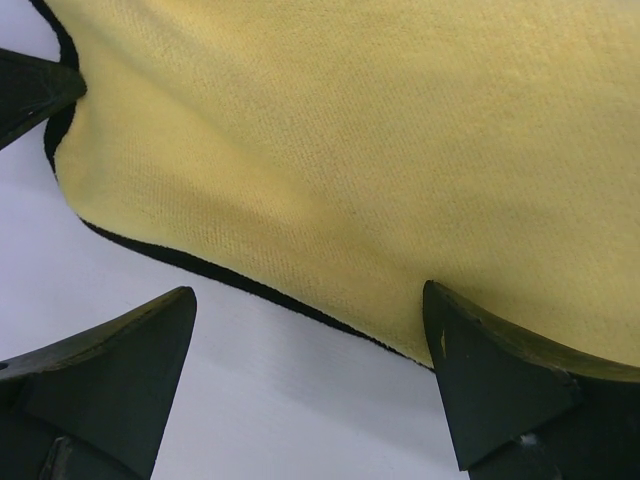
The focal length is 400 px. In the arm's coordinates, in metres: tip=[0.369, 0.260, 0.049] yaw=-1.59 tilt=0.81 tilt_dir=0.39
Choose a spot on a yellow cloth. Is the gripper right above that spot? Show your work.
Yellow cloth: at (350, 131)
Where the gripper would land: (321, 285)
Offset right in the picture ≈ 0.013 m
Offset up in the picture ≈ 0.060 m
Picture right, in the arm's axes = (cos(yaw), sin(yaw)) = (cos(-1.59), sin(-1.59)) = (-0.019, -1.000)
Picture up, in the arm's axes = (-sin(yaw), cos(yaw)) = (1.000, -0.019)
Move = offset right · picture right + offset up · picture up = 0.013 · (-0.019, -1.000) + 0.060 · (1.000, -0.019) = (0.060, -0.014) m
Target = tip + move = (0.369, 0.260) + (0.060, -0.014) = (0.429, 0.246) m
Distance to move = √(0.060² + (-0.014)²) = 0.062 m
Lined up (within 0.02 m)? 0.062 ≥ 0.02, so no
